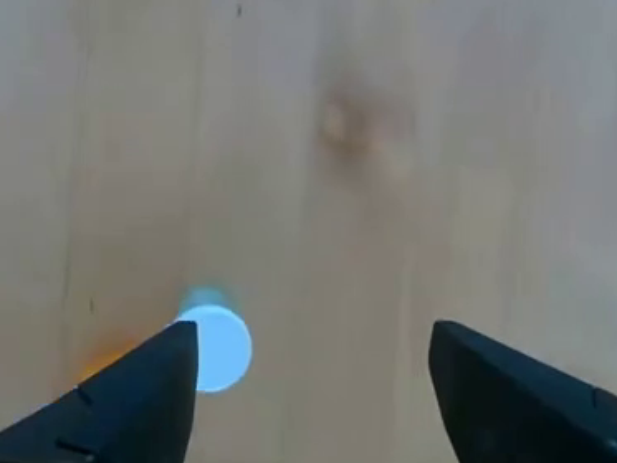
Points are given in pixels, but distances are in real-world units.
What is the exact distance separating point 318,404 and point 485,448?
0.520 feet

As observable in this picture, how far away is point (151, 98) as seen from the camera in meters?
0.211

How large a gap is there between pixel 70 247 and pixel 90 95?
61 mm

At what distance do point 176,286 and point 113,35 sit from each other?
102 millimetres

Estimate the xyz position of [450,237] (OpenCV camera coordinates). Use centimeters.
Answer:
(6.2, 0.3, 24.4)

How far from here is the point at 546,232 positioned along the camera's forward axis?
25.5 cm

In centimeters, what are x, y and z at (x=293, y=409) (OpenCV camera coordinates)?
(-0.7, 7.8, 23.0)

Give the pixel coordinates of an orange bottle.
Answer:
[108, 357]

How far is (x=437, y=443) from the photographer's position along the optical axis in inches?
9.73

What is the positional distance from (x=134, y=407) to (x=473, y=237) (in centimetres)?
20.4

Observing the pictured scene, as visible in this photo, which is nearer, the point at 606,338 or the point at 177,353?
the point at 177,353

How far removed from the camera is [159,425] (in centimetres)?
7.8

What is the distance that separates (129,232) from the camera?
0.211 meters

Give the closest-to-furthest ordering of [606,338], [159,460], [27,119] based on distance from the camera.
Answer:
1. [159,460]
2. [27,119]
3. [606,338]

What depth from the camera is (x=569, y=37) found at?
0.829 feet

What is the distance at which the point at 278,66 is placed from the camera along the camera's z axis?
222mm

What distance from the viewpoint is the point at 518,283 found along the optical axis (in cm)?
25.3

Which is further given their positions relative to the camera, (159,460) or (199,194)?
(199,194)
